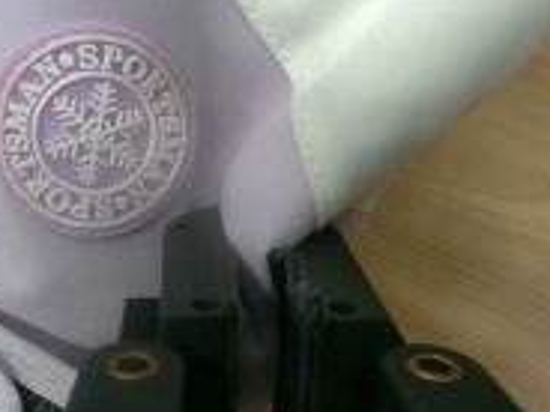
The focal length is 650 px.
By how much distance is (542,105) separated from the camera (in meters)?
0.245

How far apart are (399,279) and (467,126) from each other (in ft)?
0.214

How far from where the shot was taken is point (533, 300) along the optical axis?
8.11 inches

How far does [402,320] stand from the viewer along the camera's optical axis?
206mm

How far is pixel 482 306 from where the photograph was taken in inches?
8.13

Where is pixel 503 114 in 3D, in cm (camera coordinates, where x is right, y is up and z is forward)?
(7.9, 3.2, 24.4)

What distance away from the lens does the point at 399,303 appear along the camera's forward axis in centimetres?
21.0

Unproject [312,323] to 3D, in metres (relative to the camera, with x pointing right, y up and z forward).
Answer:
(0.004, -0.015, 0.081)

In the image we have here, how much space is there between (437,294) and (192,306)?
145mm

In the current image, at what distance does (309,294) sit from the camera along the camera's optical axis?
0.280ft

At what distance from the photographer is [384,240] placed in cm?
22.2

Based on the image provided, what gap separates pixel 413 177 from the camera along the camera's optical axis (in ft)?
0.766

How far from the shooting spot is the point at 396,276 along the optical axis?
0.214m

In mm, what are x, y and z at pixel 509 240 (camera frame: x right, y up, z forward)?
(73, -11, 218)
